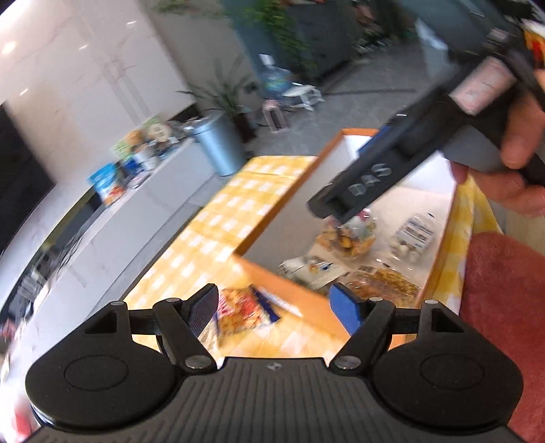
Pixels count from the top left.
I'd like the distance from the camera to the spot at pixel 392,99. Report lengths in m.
approx. 1.6 m
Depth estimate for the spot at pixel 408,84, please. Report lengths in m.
approx. 1.7 m
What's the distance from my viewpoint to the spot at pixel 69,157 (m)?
approx. 1.2 m
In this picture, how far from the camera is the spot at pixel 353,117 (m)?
approx. 1.6 m
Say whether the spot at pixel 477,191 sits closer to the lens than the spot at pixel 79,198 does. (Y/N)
Y
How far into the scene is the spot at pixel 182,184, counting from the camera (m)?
approx. 1.6 m
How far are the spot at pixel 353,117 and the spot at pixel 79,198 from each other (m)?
approx. 1.9 m
